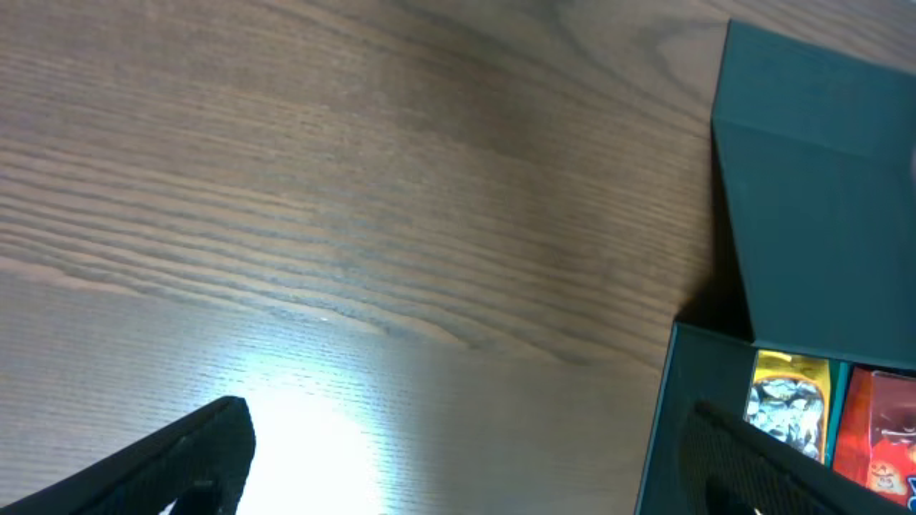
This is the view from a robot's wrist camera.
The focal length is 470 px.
Operator: To grab the lid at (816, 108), should the gripper head right or left in the camera's view?
Robot: right
Operator: If this photo were cut into a left photo and a right photo, which one, right or left, would the lid mostly be missing from?
Robot: left
